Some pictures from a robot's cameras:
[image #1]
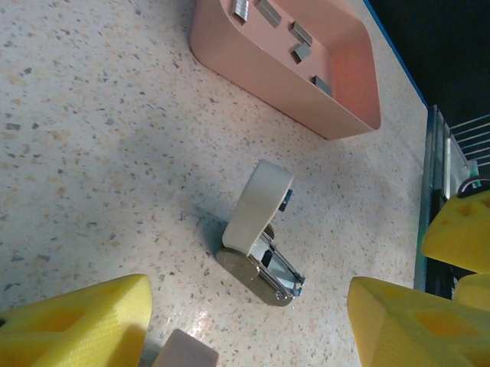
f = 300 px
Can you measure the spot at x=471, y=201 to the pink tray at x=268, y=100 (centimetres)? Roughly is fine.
15
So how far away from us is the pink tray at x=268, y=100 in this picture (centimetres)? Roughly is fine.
23
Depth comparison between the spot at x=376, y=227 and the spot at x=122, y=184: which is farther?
spot at x=376, y=227
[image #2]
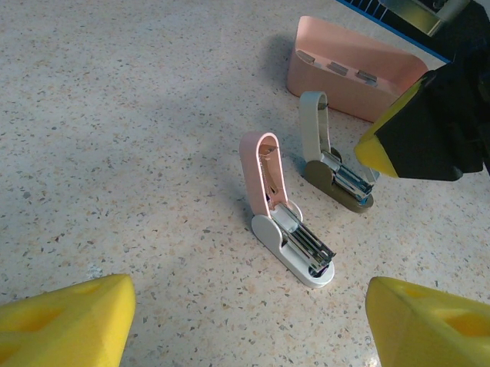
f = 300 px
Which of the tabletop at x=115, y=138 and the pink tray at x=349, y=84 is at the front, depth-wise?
tabletop
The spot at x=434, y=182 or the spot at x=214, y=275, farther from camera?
spot at x=434, y=182
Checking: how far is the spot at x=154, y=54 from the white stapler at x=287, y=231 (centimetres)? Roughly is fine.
25
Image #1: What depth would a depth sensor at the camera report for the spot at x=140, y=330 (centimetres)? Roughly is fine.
9
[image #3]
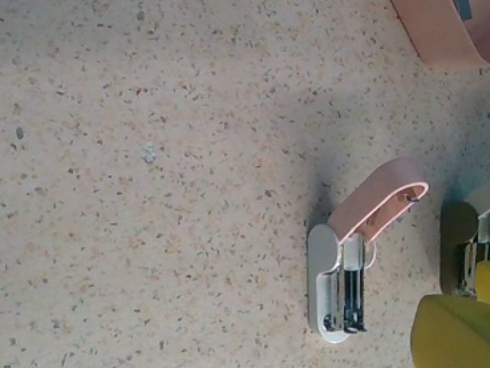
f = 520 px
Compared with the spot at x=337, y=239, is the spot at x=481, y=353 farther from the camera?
No
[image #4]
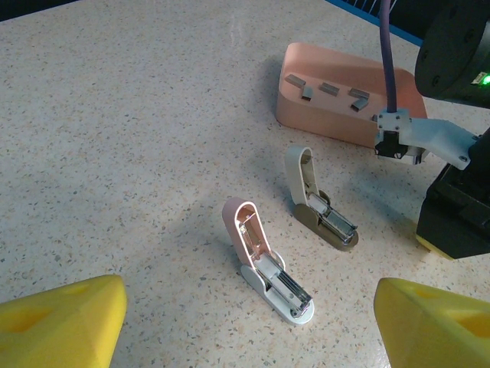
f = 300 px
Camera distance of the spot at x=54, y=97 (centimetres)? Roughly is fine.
34
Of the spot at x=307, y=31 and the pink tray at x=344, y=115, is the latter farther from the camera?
No
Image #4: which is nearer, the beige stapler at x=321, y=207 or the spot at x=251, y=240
spot at x=251, y=240
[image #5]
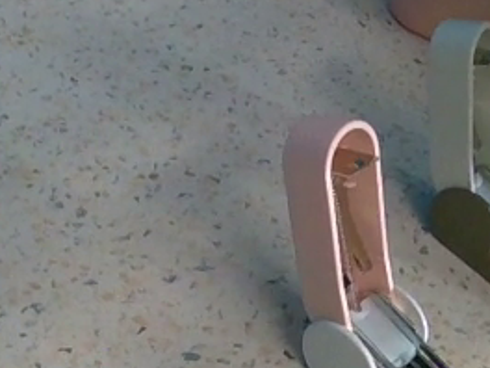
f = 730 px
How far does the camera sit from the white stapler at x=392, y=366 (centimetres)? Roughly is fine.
19
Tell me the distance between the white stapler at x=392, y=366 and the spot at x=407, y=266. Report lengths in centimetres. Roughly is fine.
6
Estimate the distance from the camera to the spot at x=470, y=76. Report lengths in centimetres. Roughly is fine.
23
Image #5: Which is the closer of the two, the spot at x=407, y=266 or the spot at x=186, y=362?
spot at x=186, y=362
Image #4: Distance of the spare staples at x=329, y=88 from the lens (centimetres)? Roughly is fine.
42
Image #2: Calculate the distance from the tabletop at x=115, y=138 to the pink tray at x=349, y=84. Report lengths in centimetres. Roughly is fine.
24
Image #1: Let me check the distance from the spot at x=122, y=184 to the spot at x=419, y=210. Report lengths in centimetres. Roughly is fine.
38
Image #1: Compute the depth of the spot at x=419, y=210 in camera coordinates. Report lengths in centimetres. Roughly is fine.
39
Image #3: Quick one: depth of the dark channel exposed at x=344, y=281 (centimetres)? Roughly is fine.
29
